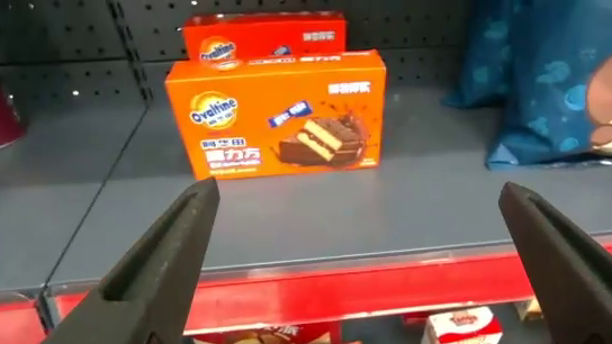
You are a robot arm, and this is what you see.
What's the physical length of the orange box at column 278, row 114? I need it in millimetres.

I make the orange box at column 278, row 114 about 184 mm.

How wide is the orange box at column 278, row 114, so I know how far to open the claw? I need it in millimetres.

I'd estimate 106 mm.

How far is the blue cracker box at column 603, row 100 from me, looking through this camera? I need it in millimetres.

Around 317 mm.

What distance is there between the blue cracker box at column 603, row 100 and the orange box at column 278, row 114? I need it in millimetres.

The distance is about 285 mm.

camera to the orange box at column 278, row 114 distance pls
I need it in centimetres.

Maybe 32.6 cm.

